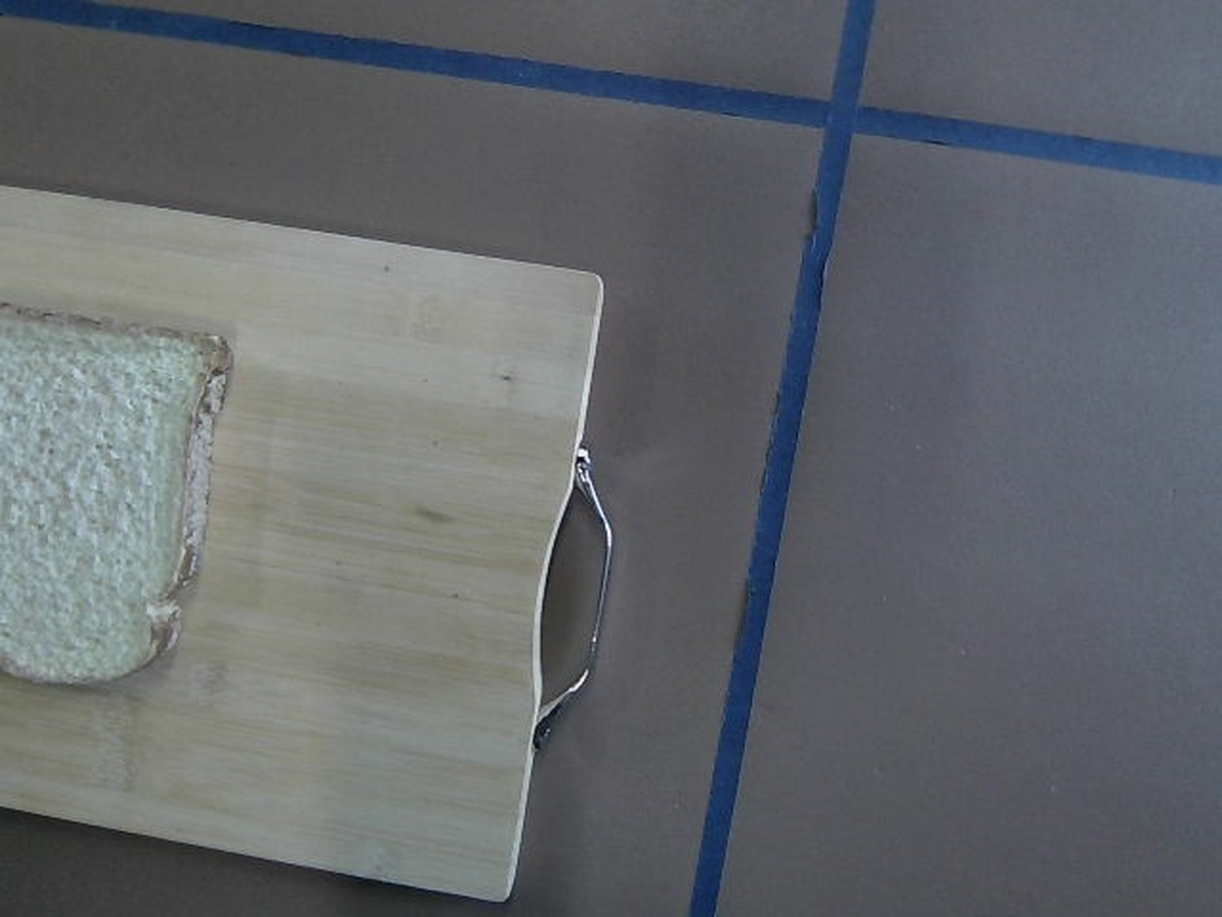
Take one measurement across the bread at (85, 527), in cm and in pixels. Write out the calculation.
Real size ≈ 14.0 cm
Endpoints: (62, 681), (116, 326)
Apparent size = sqrt((116 - 62)^2 + (681 - 326)^2) = 359 px
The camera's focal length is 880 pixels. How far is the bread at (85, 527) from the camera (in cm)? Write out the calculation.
Distance = focal length * real size / apparent size = 880 * 14.0 / 359 = 34.3 cm
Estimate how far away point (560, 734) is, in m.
0.352
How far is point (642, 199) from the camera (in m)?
0.345
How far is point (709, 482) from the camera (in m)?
0.346
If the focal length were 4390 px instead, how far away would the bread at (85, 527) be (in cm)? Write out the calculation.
Distance = focal length * real size / apparent size = 4390 * 14.0 / 359 = 171.2 cm
